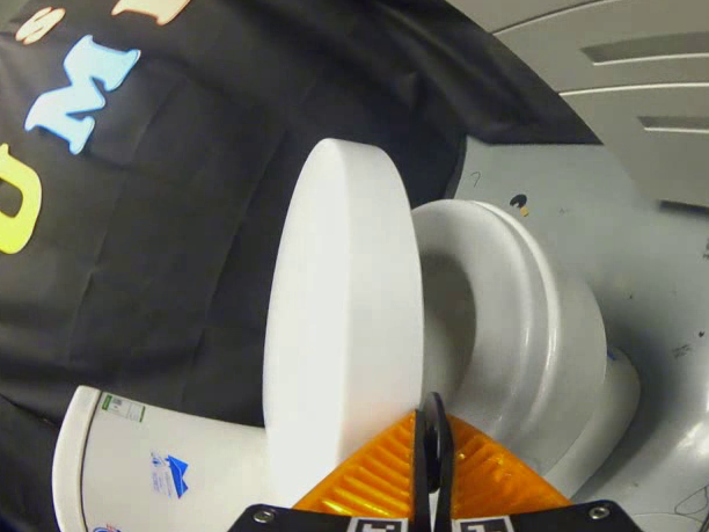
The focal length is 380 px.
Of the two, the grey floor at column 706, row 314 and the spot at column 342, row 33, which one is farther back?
That would be the spot at column 342, row 33.
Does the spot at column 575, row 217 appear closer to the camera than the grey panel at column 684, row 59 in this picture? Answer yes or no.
No
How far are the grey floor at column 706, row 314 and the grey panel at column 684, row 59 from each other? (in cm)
~35.8cm
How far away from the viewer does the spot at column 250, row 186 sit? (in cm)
93.1cm or so.
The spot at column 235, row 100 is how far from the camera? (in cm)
That's 87.7cm.
